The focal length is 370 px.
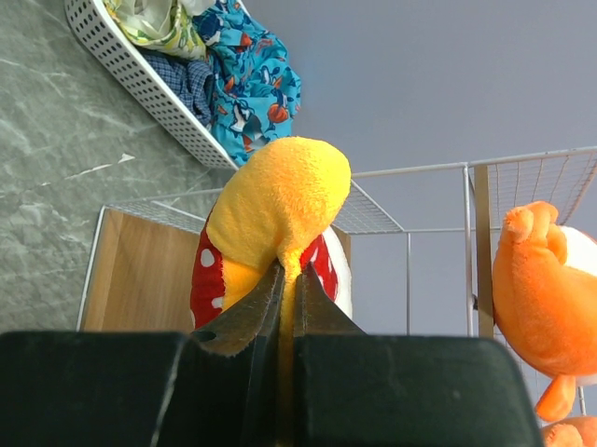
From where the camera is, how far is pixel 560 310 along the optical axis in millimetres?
198

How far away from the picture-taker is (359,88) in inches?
24.40

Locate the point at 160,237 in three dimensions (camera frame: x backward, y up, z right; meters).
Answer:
(-0.497, -0.021, -0.197)

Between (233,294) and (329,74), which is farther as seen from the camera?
(329,74)

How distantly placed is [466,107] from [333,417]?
2.006 ft

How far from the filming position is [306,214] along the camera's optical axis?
12.5cm

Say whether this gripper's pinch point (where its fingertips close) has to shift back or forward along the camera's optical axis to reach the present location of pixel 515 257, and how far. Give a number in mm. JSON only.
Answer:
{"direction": "forward", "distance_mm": 54}

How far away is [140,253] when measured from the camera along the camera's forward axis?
46.8 cm

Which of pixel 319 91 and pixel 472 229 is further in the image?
pixel 319 91

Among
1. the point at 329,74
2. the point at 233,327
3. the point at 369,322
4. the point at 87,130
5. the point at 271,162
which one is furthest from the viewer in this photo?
the point at 369,322

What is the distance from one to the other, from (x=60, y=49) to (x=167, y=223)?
0.240 metres

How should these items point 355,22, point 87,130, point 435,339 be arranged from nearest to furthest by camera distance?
point 435,339
point 87,130
point 355,22

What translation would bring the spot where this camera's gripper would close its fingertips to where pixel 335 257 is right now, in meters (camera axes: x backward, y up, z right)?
(-0.014, 0.002, 0.019)

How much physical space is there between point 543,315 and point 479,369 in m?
0.209

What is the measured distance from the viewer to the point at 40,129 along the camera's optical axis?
1.268 feet

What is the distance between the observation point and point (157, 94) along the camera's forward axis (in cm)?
44.9

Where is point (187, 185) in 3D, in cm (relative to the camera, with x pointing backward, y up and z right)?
(-56.3, 5.5, -18.1)

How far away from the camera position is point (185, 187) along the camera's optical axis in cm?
55.7

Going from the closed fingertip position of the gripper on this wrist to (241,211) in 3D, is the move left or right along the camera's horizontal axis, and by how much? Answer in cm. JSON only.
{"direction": "left", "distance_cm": 1.8}

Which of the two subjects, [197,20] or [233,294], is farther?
[197,20]

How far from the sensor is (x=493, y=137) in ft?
1.822

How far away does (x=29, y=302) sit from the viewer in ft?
1.203

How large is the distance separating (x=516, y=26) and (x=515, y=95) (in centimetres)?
9.0

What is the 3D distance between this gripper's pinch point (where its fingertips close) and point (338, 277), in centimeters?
2.5

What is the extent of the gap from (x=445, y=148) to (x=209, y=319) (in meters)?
0.551

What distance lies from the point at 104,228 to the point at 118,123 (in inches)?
5.47

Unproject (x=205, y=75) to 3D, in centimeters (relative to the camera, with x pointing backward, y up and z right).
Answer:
(-46.4, 18.5, -12.7)
